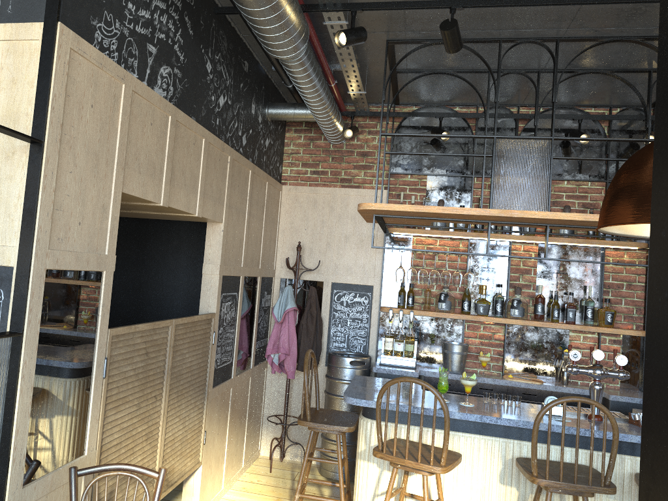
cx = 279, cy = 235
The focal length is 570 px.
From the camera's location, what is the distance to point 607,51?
3782 millimetres

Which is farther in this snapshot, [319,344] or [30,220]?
[319,344]

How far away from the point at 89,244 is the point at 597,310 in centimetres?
414

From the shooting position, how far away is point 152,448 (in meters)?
3.06

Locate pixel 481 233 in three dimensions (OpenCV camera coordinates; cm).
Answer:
(173, -2, 492)

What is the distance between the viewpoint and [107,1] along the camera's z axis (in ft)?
7.76

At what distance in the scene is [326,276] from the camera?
209 inches

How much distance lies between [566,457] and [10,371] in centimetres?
300

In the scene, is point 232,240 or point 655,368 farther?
point 232,240

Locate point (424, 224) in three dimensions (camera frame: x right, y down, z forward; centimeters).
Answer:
(107, -8, 423)

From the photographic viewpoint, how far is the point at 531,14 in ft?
11.1

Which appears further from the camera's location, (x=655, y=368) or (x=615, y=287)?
(x=615, y=287)

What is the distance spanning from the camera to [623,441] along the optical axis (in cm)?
325

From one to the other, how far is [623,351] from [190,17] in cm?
424

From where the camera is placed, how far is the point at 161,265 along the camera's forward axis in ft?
16.6

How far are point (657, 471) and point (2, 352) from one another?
1983 millimetres

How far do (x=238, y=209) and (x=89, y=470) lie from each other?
2.34 m

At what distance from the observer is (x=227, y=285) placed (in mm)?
4094

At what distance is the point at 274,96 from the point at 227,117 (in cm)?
126

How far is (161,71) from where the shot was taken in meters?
2.88

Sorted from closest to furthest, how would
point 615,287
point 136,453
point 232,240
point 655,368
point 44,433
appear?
point 655,368 < point 44,433 < point 136,453 < point 232,240 < point 615,287

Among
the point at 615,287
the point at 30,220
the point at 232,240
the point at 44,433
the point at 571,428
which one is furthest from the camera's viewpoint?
the point at 615,287

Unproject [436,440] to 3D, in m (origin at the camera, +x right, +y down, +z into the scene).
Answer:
(0.95, 1.23, 3.46)
